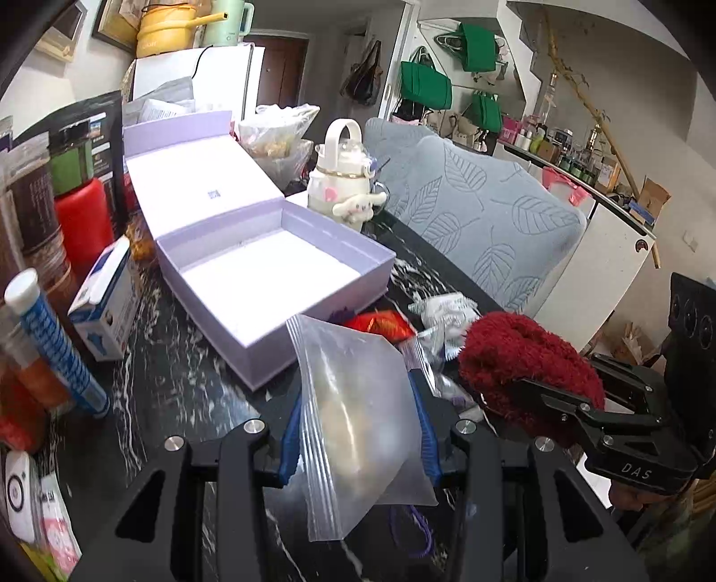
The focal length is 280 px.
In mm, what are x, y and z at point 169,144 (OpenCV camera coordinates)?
(-336, -285, 346)

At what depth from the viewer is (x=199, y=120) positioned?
1.190ft

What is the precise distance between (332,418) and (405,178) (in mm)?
672

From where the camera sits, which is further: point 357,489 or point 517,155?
point 517,155

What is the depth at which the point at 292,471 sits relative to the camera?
0.071m

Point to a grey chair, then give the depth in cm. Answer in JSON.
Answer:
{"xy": [483, 215], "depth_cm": 51.4}

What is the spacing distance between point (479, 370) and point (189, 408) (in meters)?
0.229

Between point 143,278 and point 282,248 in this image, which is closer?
point 143,278

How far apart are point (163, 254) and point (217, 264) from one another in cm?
8.9

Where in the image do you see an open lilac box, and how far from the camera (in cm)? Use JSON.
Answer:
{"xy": [273, 273], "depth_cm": 34.9}

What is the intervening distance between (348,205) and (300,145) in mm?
319

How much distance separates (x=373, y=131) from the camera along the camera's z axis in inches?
37.04

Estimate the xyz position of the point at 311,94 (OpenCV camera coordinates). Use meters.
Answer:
(-0.579, -2.669, 2.738)

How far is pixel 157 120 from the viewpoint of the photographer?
0.295 meters

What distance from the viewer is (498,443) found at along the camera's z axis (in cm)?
6.6

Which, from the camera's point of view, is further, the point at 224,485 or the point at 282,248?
the point at 282,248

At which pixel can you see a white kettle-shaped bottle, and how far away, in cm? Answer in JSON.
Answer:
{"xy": [345, 179], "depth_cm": 36.2}

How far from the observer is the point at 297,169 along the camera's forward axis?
1.934ft

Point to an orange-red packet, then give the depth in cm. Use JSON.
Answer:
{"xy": [381, 325], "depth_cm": 27.3}

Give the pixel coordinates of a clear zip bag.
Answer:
(358, 412)

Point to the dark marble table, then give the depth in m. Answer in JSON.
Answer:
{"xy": [179, 381], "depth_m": 0.210}

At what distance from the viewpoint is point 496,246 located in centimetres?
49.1

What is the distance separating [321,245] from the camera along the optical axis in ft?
1.331
